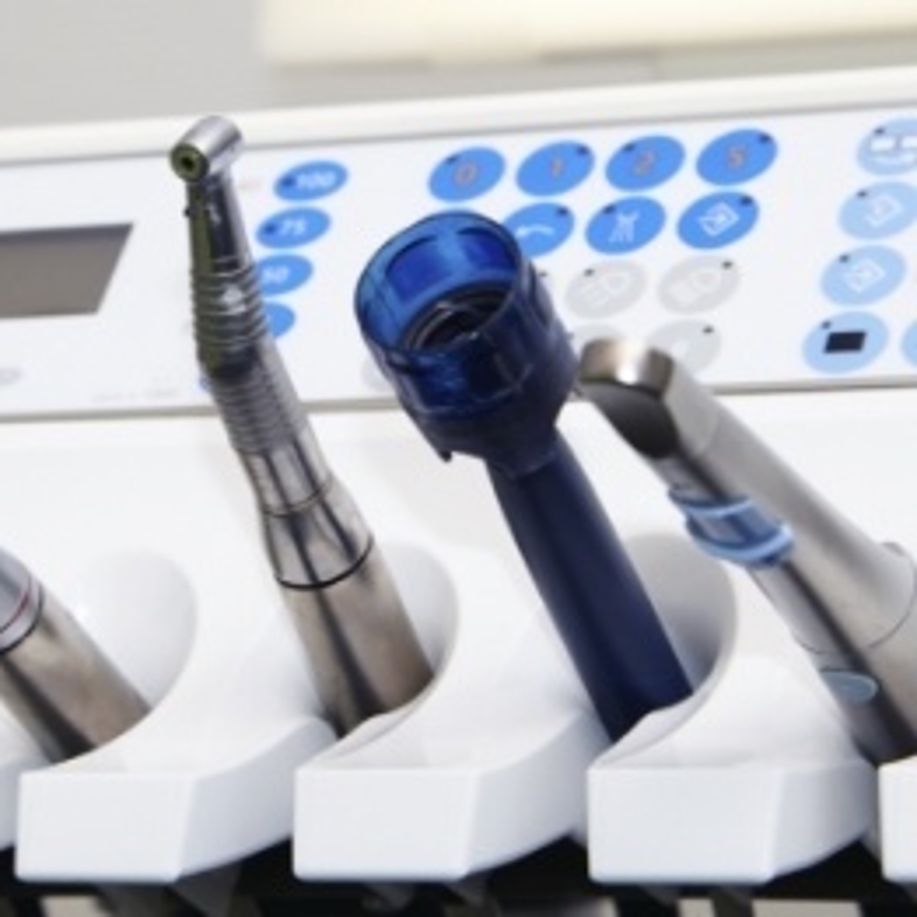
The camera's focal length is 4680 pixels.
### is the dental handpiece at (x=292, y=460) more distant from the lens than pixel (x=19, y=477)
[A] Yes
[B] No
B

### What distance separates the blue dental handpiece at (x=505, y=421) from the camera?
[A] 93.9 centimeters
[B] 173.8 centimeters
A

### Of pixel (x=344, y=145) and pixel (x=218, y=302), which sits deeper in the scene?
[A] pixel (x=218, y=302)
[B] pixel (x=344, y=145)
B

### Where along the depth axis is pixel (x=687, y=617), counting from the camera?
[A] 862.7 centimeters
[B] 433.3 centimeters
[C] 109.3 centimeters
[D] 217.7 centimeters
C

